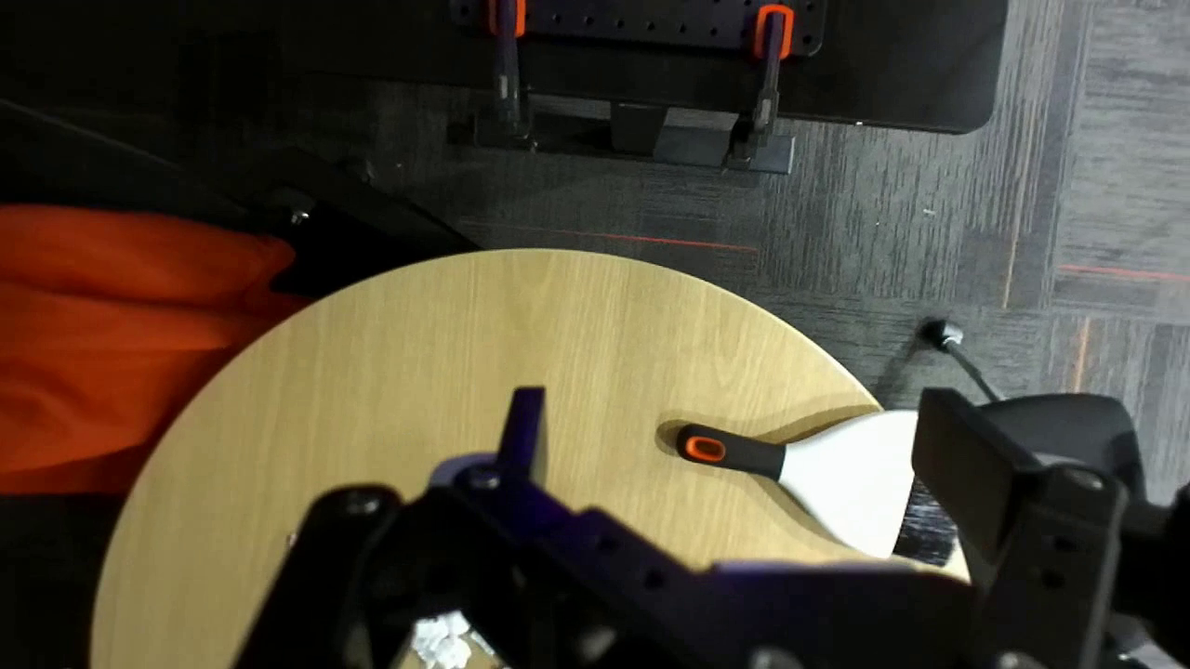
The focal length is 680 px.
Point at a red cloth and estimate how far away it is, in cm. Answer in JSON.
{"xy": [138, 300], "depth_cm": 64.0}
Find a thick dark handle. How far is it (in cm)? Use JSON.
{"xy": [712, 447], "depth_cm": 66.6}
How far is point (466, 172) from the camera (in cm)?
139.4
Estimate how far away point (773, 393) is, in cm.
68.0
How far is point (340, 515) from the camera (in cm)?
10.3
